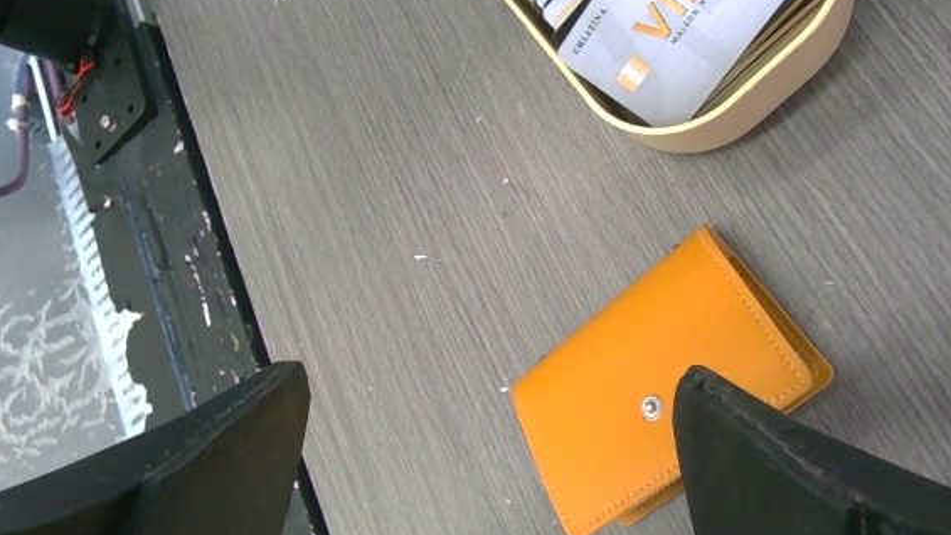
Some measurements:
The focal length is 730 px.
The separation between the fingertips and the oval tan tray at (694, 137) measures 5.9 inches.
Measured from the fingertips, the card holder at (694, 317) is 5.1 inches away.
